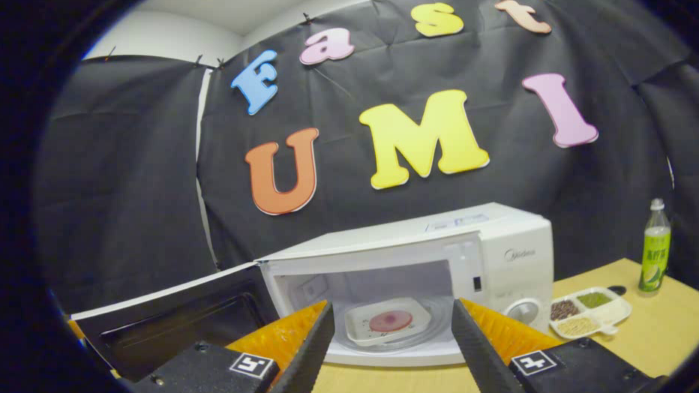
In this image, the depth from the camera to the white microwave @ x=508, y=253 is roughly 8.3 inches.
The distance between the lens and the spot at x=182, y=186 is 35.7 inches.
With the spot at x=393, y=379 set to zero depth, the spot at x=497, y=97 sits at 13.1 inches.
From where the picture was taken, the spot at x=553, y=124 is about 19.8 inches away.
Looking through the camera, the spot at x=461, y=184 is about 26.0 inches away.
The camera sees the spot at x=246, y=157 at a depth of 36.9 inches.
